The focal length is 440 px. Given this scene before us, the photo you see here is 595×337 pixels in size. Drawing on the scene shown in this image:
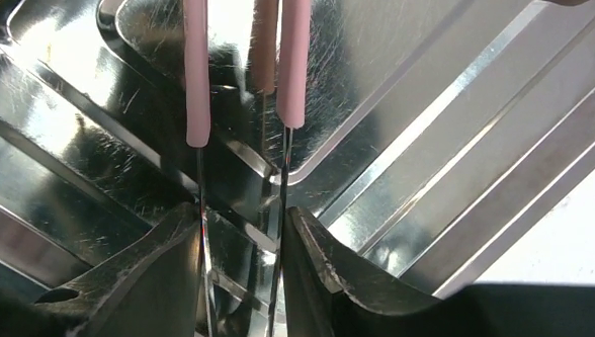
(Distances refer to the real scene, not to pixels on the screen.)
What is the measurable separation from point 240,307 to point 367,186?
0.07 m

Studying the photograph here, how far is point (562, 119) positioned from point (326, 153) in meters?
0.10

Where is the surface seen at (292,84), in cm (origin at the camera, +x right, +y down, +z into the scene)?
(-0.2, -2.5, 13.2)

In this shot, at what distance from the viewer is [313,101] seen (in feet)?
0.50

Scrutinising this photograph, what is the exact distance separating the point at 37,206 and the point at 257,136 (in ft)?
0.26

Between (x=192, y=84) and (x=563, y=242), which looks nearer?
(x=192, y=84)

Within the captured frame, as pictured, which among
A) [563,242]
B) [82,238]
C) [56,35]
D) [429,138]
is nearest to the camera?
[56,35]

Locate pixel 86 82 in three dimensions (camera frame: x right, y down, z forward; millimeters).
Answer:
(-66, -27, 130)

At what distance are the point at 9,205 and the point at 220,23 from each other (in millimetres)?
92

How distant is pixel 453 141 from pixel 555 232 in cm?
7.5

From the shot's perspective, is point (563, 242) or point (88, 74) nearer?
point (88, 74)

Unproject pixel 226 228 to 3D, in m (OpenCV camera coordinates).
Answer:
(-0.025, 0.021, 0.155)

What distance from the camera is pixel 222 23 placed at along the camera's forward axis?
0.13m

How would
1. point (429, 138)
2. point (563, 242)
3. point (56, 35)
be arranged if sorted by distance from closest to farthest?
1. point (56, 35)
2. point (429, 138)
3. point (563, 242)

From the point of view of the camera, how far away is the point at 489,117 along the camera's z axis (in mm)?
176

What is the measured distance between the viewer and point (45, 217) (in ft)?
0.46

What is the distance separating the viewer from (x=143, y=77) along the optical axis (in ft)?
0.44

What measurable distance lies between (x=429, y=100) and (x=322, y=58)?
4.5cm

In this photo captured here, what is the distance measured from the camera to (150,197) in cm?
14.9

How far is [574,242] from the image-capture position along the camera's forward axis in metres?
0.21

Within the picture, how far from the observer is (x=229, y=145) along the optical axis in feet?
0.49

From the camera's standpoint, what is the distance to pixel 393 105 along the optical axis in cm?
16.3
